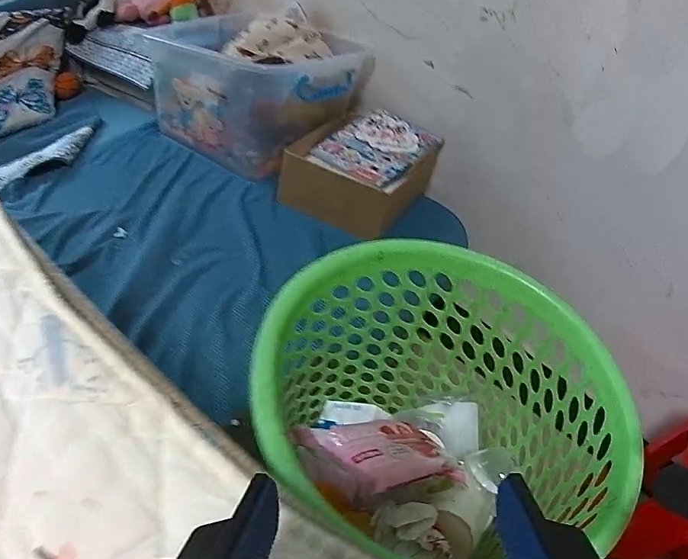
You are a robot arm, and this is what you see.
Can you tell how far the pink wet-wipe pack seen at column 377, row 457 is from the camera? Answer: 29.3cm
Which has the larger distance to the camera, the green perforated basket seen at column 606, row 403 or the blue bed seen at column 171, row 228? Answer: the blue bed
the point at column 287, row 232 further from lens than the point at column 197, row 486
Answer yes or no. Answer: yes
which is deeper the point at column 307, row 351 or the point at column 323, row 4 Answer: the point at column 323, row 4
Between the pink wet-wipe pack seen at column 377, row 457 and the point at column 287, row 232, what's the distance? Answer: 55.3cm
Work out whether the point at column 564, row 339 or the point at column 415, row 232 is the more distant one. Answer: the point at column 415, row 232
